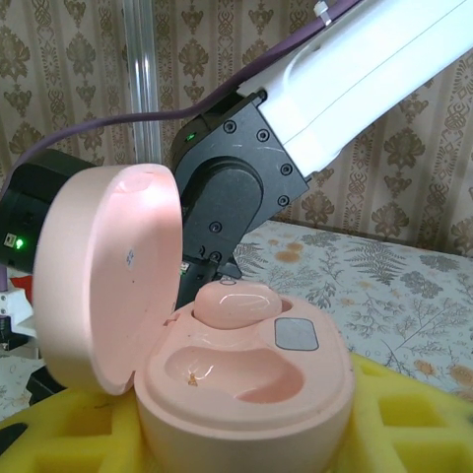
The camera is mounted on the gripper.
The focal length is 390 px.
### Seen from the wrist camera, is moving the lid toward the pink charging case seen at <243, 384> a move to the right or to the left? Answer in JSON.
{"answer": "right"}

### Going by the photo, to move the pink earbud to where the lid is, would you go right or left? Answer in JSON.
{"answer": "left"}

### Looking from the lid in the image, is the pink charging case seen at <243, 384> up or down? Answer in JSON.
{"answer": "down"}

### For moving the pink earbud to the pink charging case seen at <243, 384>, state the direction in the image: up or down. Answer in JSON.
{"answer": "down"}

